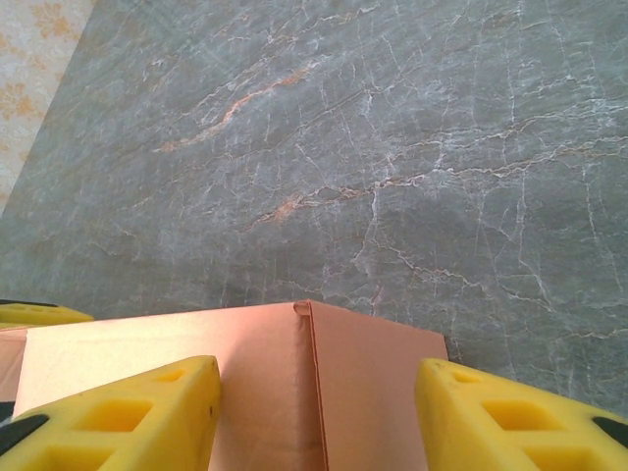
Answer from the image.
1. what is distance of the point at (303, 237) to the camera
around 8.8 in
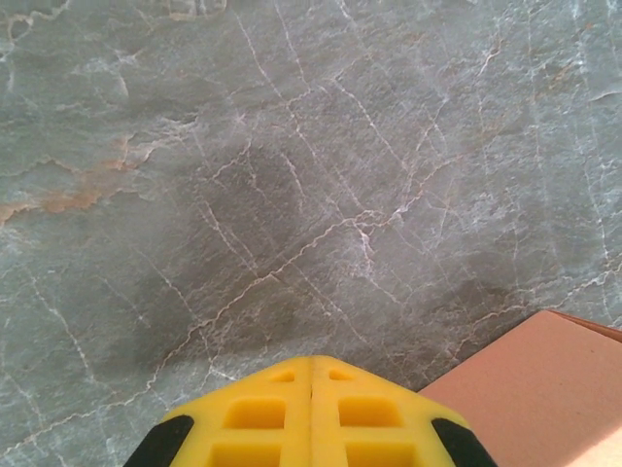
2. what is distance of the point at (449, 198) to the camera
around 4.3 in
